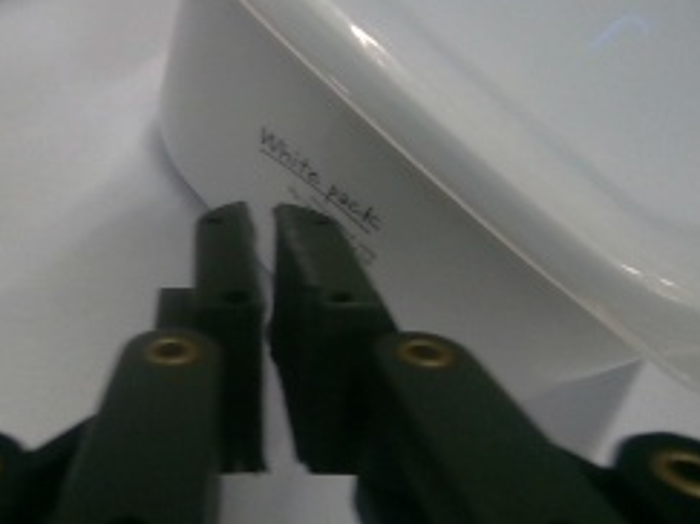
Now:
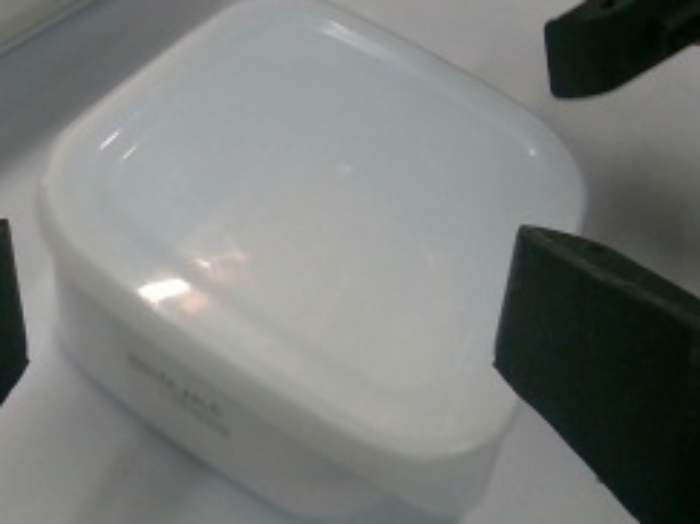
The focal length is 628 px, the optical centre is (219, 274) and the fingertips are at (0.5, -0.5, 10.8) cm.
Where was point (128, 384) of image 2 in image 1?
[242, 180]
